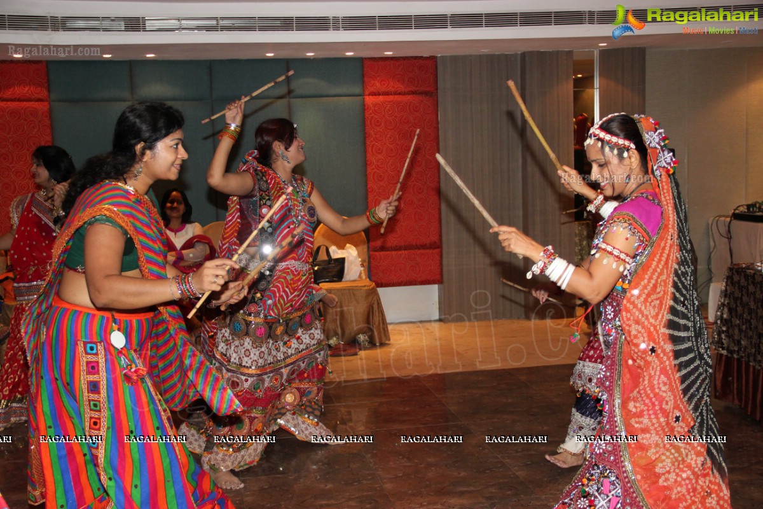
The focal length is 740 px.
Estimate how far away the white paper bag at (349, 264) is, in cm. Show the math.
Opposite edges: (335, 245), (349, 280)
Real size ≈ 30.5 cm
Size in pixels = √((349 - 335)² + (280 - 245)²) = 38 px
Depth = focal length × real size / size in pixels = 740 × 30.5 / 38 = 593.9 cm
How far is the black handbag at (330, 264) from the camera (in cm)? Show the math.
Opposite edges: (324, 245), (324, 282)
Real size ≈ 29.6 cm
Size in pixels = 282 - 245 = 37 px
Depth = focal length × real size / size in pixels = 740 × 29.6 / 37 = 592.0 cm
